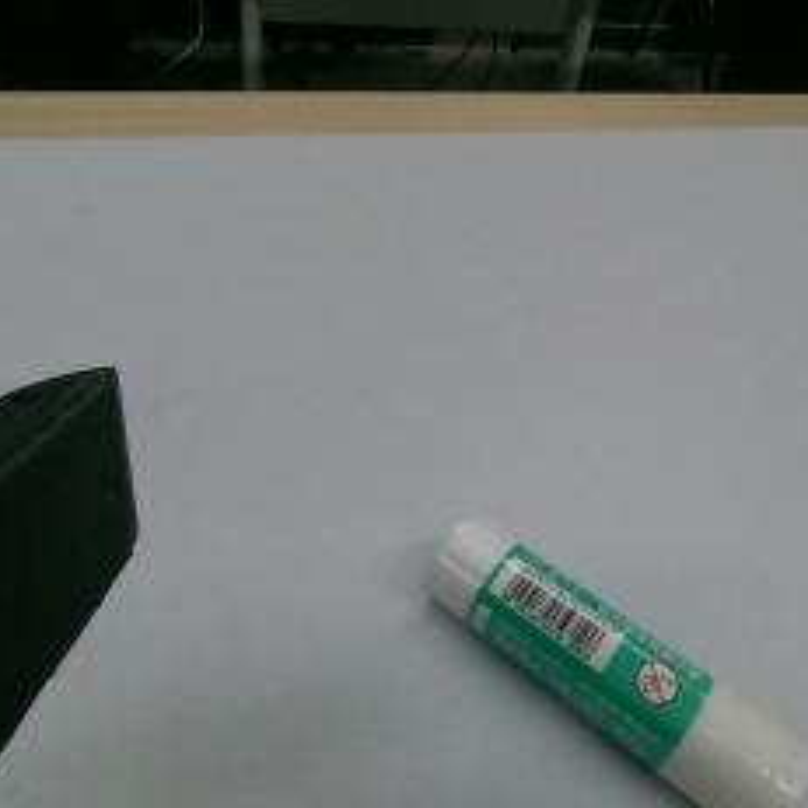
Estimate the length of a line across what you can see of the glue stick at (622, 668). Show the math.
True span ≈ 2.5 cm
Edges: (589, 717), (647, 634)
Span in the image = √((647 − 589)² + (717 − 634)²) = 101 px
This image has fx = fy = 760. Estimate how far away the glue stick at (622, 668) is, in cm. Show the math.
Depth = focal length × true span / span in the image = 760 × 2.5 / 101 = 18.8 cm
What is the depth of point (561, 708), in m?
0.195
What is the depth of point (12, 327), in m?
0.263
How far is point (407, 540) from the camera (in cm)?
22.5
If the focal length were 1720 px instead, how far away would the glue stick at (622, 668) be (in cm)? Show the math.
Depth = focal length × true span / span in the image = 1720 × 2.5 / 101 = 42.6 cm
